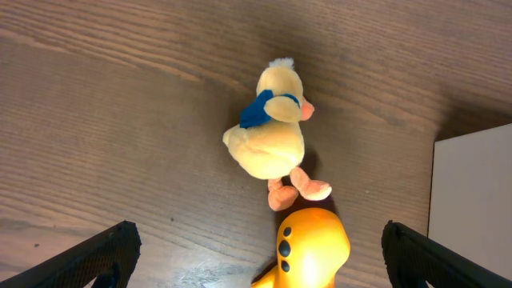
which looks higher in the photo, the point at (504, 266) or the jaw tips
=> The jaw tips are higher in the photo.
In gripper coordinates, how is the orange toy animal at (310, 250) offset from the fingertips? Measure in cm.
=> You'd move 4.5 centimeters to the right, 10.3 centimeters down and 8.6 centimeters forward.
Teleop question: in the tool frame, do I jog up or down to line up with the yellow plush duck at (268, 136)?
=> For pointing at the yellow plush duck at (268, 136), the required vertical shift in the end effector's frame is down.
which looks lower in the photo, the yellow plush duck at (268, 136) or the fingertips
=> The fingertips are lower in the photo.
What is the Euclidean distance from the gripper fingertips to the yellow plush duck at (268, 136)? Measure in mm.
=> I estimate 140 millimeters.
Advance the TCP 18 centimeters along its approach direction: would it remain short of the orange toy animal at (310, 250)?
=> No
